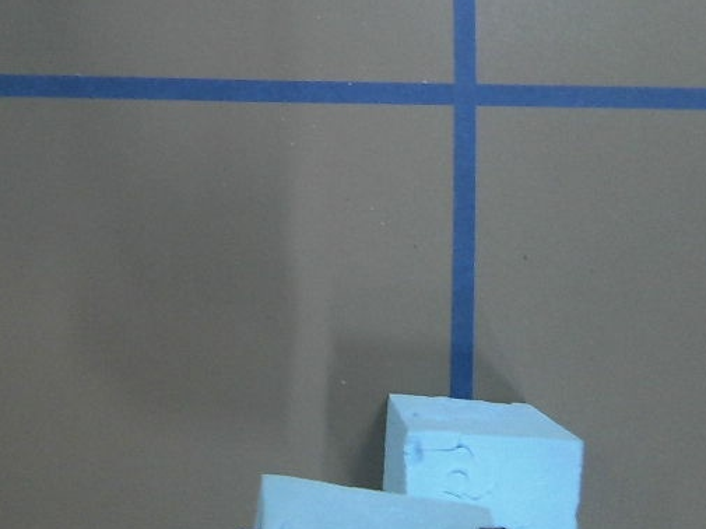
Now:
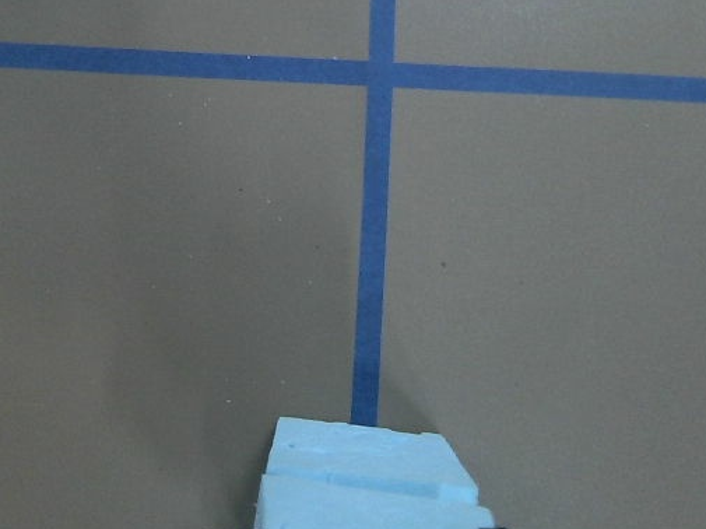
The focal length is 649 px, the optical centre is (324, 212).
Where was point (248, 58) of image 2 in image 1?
[349, 84]
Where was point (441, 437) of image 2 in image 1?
[530, 406]
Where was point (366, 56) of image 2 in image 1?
[452, 79]
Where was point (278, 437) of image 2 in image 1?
[397, 409]
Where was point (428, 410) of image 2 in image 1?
[516, 384]
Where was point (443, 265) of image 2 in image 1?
[525, 258]
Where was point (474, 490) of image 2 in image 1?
[579, 443]
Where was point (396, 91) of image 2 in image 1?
[479, 109]
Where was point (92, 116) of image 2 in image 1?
[216, 139]
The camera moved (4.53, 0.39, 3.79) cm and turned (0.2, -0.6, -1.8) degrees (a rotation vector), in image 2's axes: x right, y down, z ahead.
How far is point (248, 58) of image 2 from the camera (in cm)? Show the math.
Match in image 1: (349, 84)
Lens distortion: small
Corrected for the turn = (349, 84) rotated by (-0.2, 0.6, 1.8) degrees = (360, 87)
Disparity in x = 360 - 248 = 112 px
Pixels from centre = 360 - 324 = 36 px
Depth = (focal length × move right - pixels from centre × move ahead) / disparity = (649 × 4.53 - 36 × 3.79) / 112 = (2939.97 - 136.44) / 112 = 2803.53 / 112 = 25.0 cm
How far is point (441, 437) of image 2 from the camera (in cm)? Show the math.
Match in image 1: (530, 406)
Lens distortion: small
Corrected for the turn = (530, 406) rotated by (-0.2, 0.6, 1.8) degrees = (531, 416)
Disparity in x = 531 - 441 = 90 px
Pixels from centre = 531 - 324 = 207 px
Depth = (focal length × move right - pixels from centre × move ahead) / disparity = (649 × 4.53 - 207 × 3.79) / 90 = (2939.97 - 784.53) / 90 = 2155.44 / 90 = 23.9 cm
